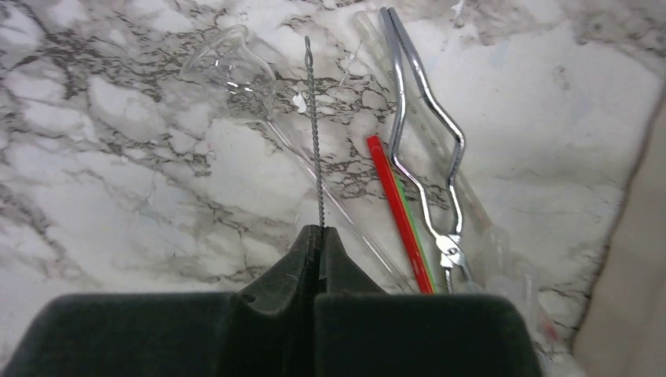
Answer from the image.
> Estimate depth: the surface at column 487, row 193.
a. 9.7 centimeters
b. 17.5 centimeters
b. 17.5 centimeters
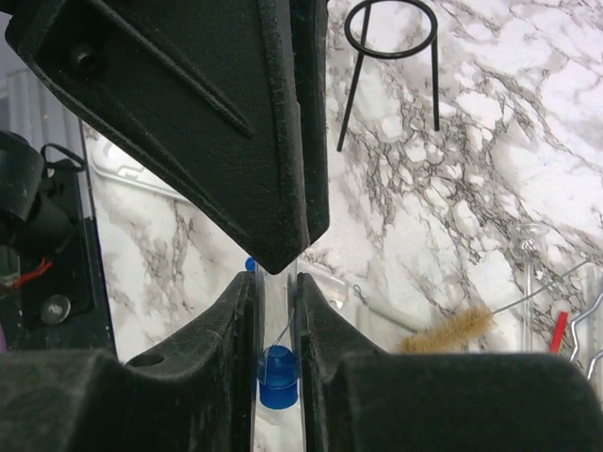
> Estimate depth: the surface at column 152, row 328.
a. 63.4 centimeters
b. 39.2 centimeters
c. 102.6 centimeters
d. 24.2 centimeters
b. 39.2 centimeters
